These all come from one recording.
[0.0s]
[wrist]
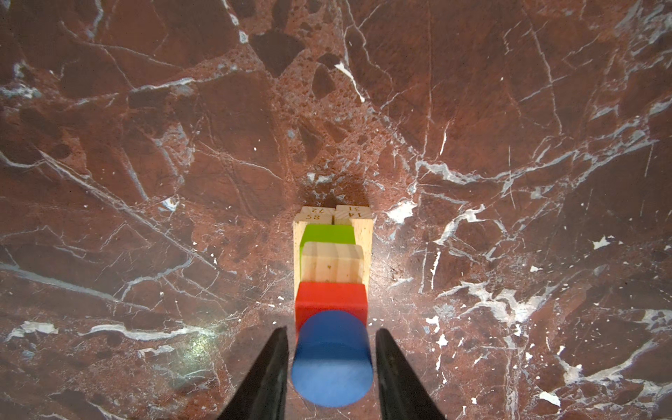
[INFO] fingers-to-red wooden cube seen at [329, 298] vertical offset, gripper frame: up 1 centimeter
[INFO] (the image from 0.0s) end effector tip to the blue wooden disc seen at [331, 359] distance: 1 centimeter
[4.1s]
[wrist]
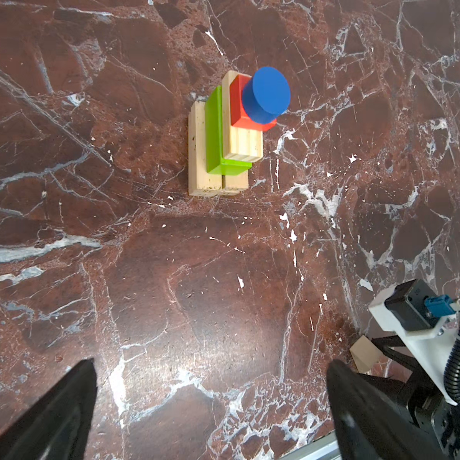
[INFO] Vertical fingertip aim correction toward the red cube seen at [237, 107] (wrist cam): up
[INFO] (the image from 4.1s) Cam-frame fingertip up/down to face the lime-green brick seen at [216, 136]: up
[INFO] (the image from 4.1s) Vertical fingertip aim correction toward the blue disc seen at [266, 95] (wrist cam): up
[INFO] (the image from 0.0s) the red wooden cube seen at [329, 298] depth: 10 centimeters
